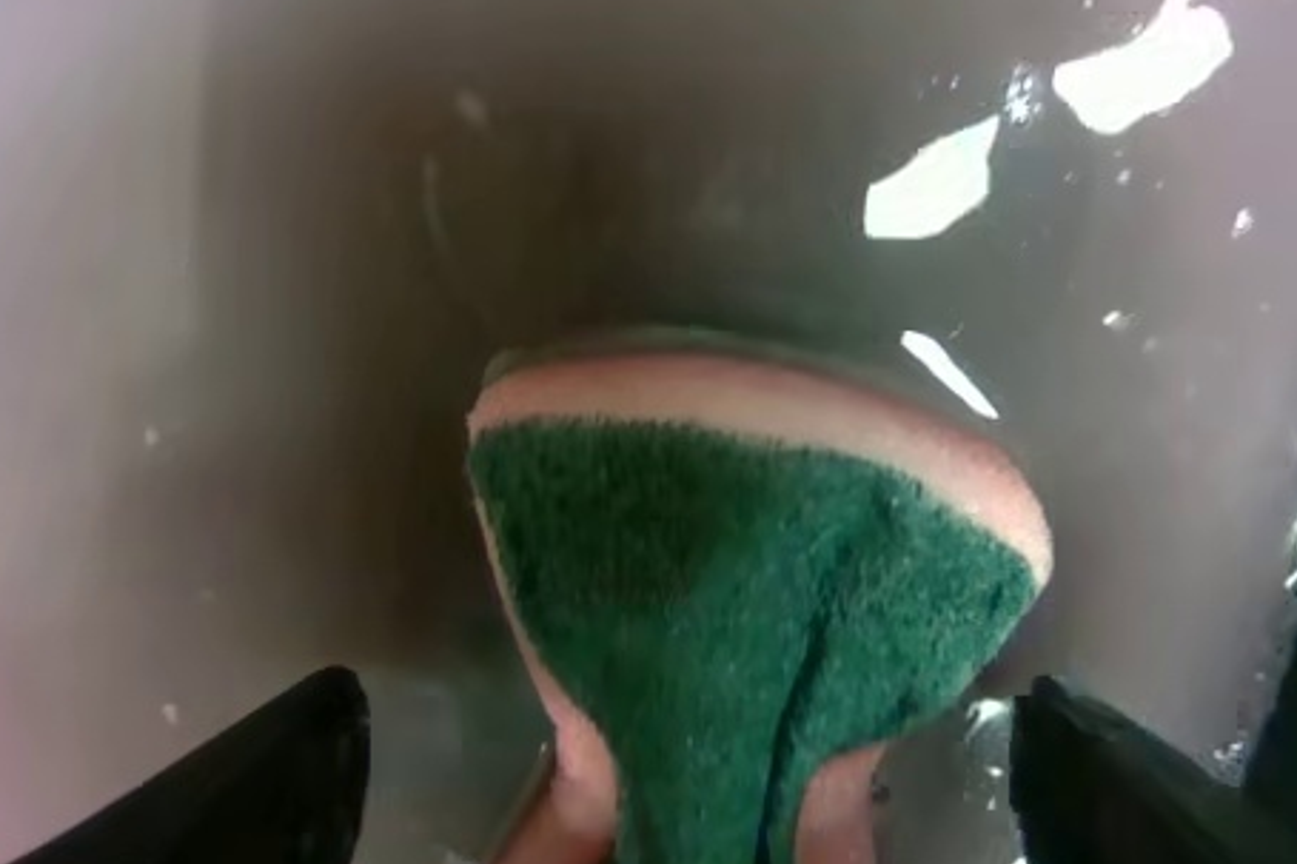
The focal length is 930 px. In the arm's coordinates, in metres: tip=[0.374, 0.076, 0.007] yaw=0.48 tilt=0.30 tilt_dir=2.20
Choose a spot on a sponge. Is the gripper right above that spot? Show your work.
Sponge: at (768, 597)
Going straight down, the gripper lands at: (683, 719)
Gap right in the image ≈ 0.008 m
Gap up in the image ≈ 0.020 m
Image right, in the arm's axes = (cos(yaw), sin(yaw)) = (cos(0.48), sin(0.48)) = (0.887, 0.462)
Image up, in the arm's axes = (-sin(yaw), cos(yaw)) = (-0.462, 0.887)
Move = gap right × image right + gap up × image up = 0.008 × (0.887, 0.462) + 0.020 × (-0.462, 0.887) = (-0.002, 0.021) m
Goal = tip + move = (0.374, 0.076) + (-0.002, 0.021) = (0.372, 0.097) m
Distance to move = √((-0.002)² + 0.021²) = 0.021 m
Lined up (within 0.02 m)? 0.021 ≥ 0.02, so no
